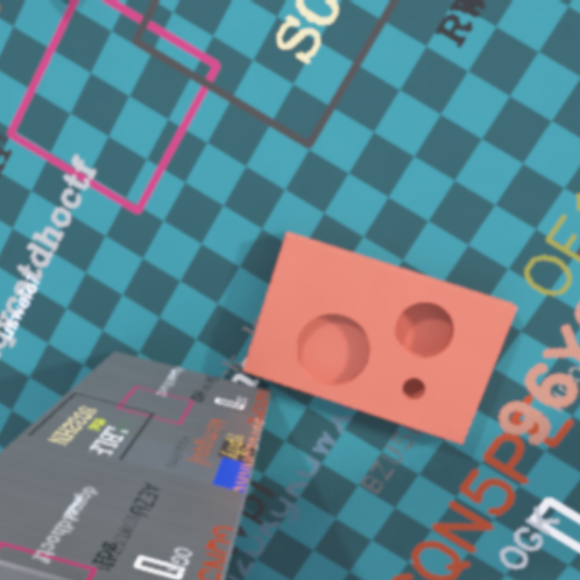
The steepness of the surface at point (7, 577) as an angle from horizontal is 0 deg.
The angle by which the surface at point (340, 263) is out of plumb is 89 deg.
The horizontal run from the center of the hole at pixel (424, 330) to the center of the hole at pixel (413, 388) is 28 millimetres.
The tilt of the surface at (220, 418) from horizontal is 90 deg.
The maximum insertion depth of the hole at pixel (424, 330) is 9 millimetres.
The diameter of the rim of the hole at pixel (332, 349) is 35 millimetres.
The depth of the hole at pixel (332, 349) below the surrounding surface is 5 millimetres.
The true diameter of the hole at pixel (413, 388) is 11 millimetres.
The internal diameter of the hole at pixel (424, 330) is 26 millimetres.
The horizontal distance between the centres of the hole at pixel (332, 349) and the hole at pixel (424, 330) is 43 millimetres.
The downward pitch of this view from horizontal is 79 deg.
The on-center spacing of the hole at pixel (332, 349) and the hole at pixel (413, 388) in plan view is 42 millimetres.
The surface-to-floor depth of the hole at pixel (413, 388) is 8 millimetres.
